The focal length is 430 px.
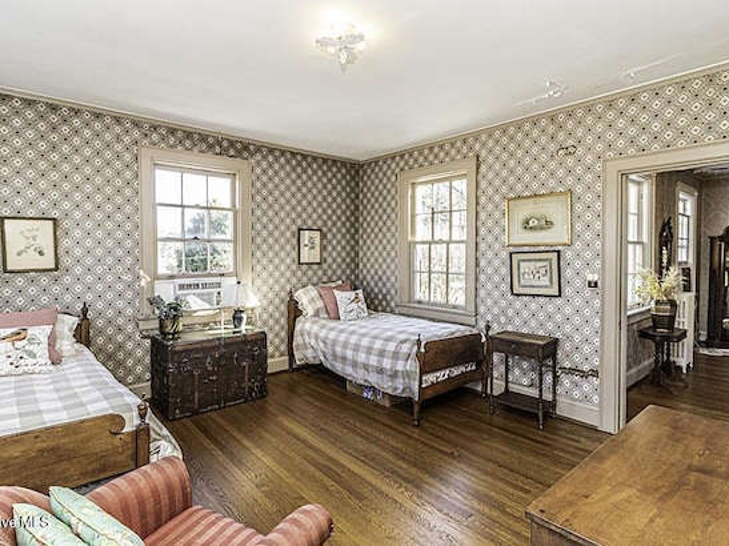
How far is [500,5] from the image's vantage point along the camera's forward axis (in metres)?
2.22

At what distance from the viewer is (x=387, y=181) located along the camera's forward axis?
18.4 ft

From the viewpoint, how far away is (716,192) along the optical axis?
6868 mm

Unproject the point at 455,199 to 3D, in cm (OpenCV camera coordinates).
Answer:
(104, -85, 494)

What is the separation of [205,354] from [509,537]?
2.84m

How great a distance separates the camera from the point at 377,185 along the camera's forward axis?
5.74m

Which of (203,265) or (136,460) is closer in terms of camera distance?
(136,460)

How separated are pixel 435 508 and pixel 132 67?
346cm

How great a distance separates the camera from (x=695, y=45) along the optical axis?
8.71 ft

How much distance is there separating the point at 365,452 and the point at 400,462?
0.96ft

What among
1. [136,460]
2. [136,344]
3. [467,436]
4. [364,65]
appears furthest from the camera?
[136,344]

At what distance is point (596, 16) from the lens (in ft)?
7.62

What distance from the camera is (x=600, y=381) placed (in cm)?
362

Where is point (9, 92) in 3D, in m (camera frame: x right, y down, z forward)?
(-2.83, -1.44, 3.42)

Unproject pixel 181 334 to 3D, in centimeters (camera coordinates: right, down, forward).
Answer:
(-175, 59, 411)

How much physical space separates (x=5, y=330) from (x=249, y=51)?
2568 millimetres

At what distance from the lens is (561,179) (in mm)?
3840

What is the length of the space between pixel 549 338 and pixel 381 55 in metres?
2.74

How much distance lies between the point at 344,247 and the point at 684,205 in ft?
16.5

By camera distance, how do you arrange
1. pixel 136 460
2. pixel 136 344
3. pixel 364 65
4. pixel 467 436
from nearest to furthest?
pixel 136 460, pixel 364 65, pixel 467 436, pixel 136 344

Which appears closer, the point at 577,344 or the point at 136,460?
the point at 136,460

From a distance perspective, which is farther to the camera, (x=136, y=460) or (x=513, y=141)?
(x=513, y=141)

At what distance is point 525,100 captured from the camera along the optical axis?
11.8ft
